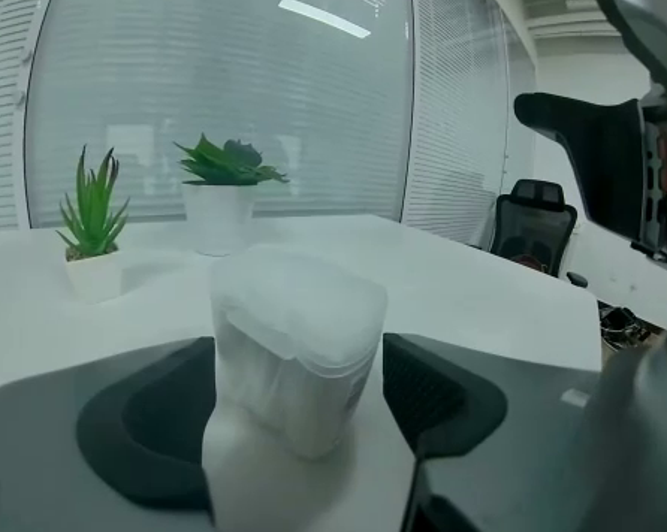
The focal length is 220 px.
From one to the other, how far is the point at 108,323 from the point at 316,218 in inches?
19.05

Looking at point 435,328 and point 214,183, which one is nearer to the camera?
point 435,328

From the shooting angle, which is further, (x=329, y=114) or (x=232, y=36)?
(x=329, y=114)

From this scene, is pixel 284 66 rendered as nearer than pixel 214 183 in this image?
No

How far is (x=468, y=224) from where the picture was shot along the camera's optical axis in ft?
3.771

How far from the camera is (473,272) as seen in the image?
12.70 inches

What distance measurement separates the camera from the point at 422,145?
72.8 cm

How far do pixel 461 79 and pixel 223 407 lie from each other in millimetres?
1260

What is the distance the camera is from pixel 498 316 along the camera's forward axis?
0.212 meters

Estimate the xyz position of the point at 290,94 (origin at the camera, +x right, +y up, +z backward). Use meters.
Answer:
(-0.094, 0.406, -0.437)

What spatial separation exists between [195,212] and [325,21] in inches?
24.16

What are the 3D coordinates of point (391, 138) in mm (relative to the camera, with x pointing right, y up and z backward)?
(194, 402, -648)

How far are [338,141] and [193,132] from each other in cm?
37.1

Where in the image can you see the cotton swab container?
(293, 341)

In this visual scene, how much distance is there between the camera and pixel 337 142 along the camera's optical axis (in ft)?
1.826

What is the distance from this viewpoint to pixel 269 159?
0.479 meters

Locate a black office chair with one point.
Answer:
(531, 227)

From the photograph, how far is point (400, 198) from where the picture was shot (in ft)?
2.503

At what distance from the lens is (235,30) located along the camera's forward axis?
301 millimetres
